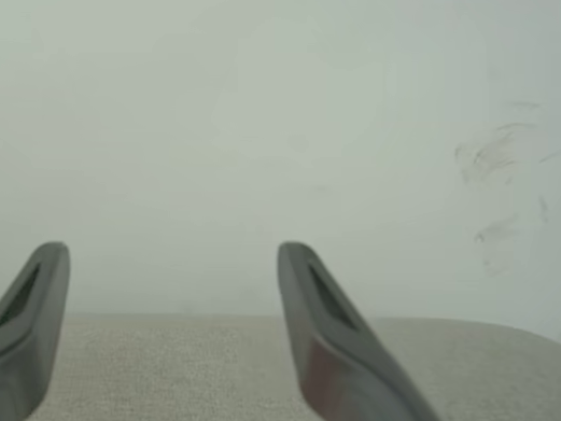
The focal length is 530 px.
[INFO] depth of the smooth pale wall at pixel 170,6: 53.5 cm.
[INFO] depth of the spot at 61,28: 52.1 cm.
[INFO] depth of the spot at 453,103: 61.8 cm.
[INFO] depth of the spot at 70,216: 58.3 cm.
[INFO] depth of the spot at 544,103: 63.6 cm.
